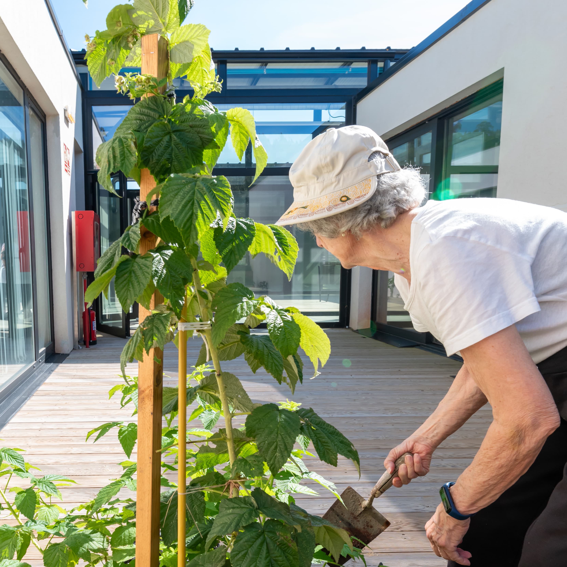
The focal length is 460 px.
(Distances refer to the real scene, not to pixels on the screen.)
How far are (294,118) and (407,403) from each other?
16.2 ft

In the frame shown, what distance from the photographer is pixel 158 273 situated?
791mm

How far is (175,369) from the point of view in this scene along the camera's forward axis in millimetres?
4270

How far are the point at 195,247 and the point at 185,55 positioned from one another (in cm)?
37

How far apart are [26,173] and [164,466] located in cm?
373

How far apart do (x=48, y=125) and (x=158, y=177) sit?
494cm

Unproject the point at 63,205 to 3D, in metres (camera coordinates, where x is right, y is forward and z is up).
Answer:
(-2.44, 5.12, 0.87)

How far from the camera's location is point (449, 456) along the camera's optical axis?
8.79 feet

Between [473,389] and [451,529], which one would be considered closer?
[451,529]

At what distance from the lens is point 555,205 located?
3.46 metres

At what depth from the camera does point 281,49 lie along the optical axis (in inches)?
277

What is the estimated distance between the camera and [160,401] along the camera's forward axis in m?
0.94

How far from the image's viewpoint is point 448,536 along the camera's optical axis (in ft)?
3.50

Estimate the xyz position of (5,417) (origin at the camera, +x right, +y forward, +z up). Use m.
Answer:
(-1.91, 3.18, -0.92)

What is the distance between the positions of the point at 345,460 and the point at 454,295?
2.02 m

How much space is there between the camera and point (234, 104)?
7016 mm

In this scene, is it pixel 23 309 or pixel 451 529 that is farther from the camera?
pixel 23 309

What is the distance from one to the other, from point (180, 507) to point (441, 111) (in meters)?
5.35

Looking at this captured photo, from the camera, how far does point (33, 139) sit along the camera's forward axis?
4574mm

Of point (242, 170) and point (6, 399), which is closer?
point (6, 399)

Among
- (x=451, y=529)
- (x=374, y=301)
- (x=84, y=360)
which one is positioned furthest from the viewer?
(x=374, y=301)

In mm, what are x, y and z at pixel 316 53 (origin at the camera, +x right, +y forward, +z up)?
(498, 7023, 3500)

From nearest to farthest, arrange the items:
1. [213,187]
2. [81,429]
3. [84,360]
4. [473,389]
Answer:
[213,187] → [473,389] → [81,429] → [84,360]
